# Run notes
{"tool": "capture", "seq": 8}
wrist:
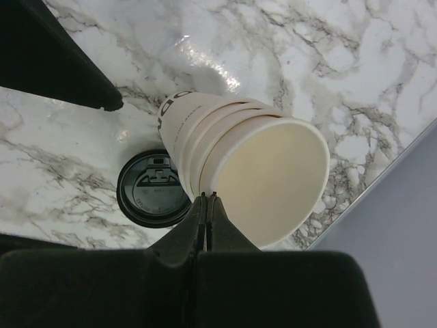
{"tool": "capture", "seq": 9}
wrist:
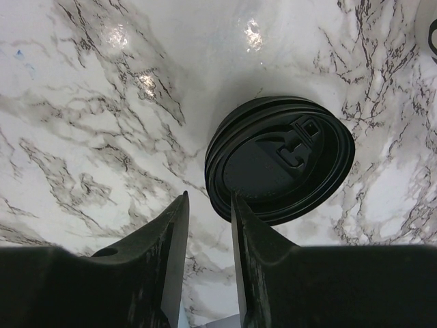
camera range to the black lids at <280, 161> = 17 centimetres
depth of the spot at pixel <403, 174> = 22 centimetres
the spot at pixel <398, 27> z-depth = 15 centimetres
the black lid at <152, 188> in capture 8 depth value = 31 centimetres
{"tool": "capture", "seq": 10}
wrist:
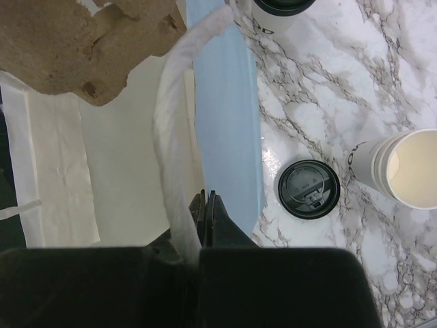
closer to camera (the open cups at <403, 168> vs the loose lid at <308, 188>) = the open cups
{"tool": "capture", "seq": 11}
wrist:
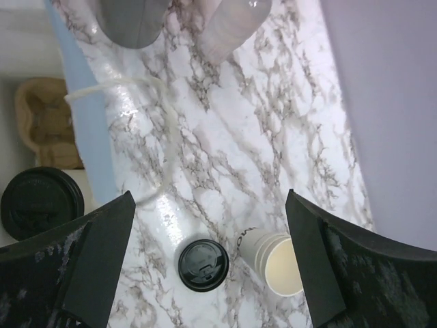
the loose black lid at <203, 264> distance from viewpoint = 49 centimetres
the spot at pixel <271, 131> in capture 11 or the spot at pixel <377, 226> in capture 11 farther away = the spot at pixel <377, 226> in capture 11
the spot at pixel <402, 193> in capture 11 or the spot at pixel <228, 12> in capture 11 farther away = the spot at pixel <402, 193> in capture 11
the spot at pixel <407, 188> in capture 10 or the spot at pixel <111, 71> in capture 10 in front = the spot at pixel <111, 71> in capture 10
